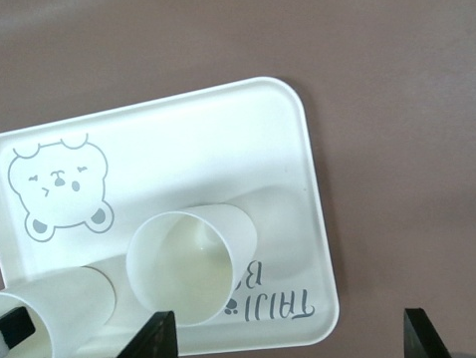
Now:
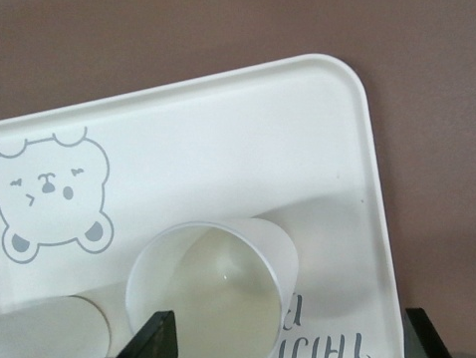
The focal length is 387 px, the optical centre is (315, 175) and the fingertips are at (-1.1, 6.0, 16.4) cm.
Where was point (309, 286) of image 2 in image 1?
[266, 254]
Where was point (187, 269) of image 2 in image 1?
[171, 244]
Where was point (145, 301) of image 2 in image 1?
[141, 270]
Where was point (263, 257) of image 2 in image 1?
[223, 239]
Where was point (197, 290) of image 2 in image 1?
[180, 259]
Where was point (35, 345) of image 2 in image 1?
[59, 303]
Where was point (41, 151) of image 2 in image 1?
[52, 152]
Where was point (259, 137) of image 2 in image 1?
[223, 141]
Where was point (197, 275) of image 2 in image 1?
[179, 248]
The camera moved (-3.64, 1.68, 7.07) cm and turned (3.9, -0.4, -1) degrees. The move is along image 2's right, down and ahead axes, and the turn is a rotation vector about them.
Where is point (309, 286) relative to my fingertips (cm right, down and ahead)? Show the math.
Same point in image 1: (266, 254)
Lens distortion: small
With the camera's turn undone = (266, 254) rotated by (-3.9, 0.4, 1) degrees = (266, 281)
Parallax in x = 266 - 309 = -43 px
Pixels from centre = 266 - 315 = -49 px
Depth = (focal length * move right - pixels from centre * move ahead) / parallax = (387 * (-3.64) - (-49) * 7.07) / (-43) = (-1408.68 - (-346.43)) / (-43) = -1062.25 / (-43) = 24.7 cm
Right of the camera = (x - centre x) * depth / focal length = (309 - 315) * 24.7 / 387 = -0.4 cm
Down from the camera = (y - centre y) * depth / focal length = (286 - 175) * 24.7 / 387 = 7.1 cm
From the fingertips = (right, down, depth) - fingertips = (-0.4, 7.1, 24.7) - (-1.1, 6.0, 16.4) = (0.7, 1.1, 8.3) cm
Between the fingers? no
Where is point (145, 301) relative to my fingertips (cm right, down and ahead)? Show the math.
Same point in image 1: (141, 270)
Lens distortion: small
With the camera's turn undone = (141, 270) rotated by (-3.9, 0.4, 1) degrees = (139, 295)
Parallax in x = 139 - 145 = -6 px, too small to triangulate
Depth by eye ~ 19.5 cm
Right of the camera = (x - centre x) * depth / focal length = (145 - 315) * 19.5 / 387 = -8.6 cm
Down from the camera = (y - centre y) * depth / focal length = (301 - 175) * 19.5 / 387 = 6.3 cm
From the fingertips = (right, down, depth) - fingertips = (-8.6, 6.3, 19.5) - (-1.1, 6.0, 16.4) = (-7.5, 0.3, 3.1) cm
Between the fingers? no
